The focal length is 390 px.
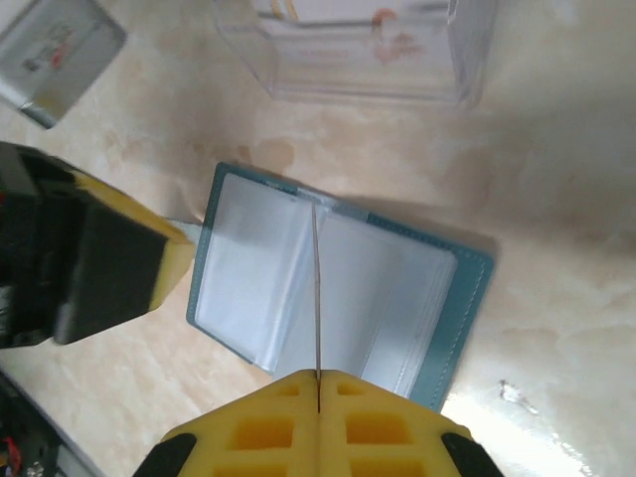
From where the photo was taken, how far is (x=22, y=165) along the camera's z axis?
0.466ft

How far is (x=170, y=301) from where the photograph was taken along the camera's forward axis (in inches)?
10.29

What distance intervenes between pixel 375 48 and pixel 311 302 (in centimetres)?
11.8

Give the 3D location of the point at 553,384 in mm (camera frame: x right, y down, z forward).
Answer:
(90, 54, 149)

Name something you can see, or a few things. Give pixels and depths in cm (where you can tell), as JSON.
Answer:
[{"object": "thin dark credit card", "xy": [316, 288]}, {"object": "pale credit card", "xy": [55, 51], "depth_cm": 11.9}, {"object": "clear plastic tray", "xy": [363, 45]}]

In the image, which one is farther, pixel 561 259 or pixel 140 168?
pixel 140 168

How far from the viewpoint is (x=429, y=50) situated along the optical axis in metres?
0.153

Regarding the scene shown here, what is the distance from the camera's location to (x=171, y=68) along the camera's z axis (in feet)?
0.812

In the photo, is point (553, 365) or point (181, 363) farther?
point (181, 363)

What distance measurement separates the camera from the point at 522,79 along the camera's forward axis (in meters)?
0.148

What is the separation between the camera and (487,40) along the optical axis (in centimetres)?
15.2

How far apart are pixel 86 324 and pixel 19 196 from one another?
0.060m

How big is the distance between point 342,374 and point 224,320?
0.151 meters

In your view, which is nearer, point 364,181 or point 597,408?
point 597,408

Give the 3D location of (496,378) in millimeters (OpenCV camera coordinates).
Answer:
(73, 55, 159)

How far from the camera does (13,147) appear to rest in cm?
15.7

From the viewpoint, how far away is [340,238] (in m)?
0.190

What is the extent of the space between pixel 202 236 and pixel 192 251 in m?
0.040
